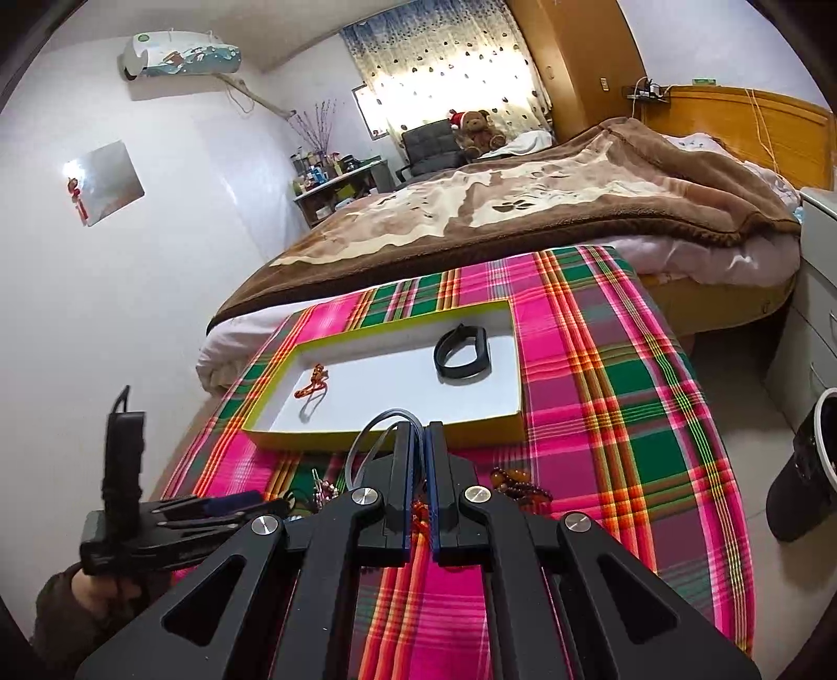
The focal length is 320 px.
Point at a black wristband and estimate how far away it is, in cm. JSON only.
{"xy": [454, 338], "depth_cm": 32.9}
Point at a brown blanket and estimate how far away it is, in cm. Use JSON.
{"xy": [617, 180], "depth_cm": 82.0}
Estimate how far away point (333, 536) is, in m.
0.064
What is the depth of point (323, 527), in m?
0.067
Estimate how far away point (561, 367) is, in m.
0.262
